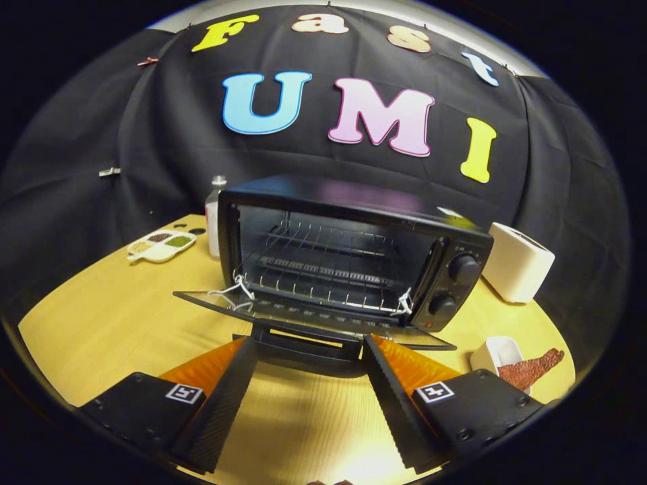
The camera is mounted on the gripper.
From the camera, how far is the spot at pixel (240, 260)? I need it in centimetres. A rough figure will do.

Approx. 27 centimetres

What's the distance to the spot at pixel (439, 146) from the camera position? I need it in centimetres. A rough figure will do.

Approx. 66 centimetres

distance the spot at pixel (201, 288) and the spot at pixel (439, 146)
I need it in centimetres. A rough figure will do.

Approx. 87 centimetres

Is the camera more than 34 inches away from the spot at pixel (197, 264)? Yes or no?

No

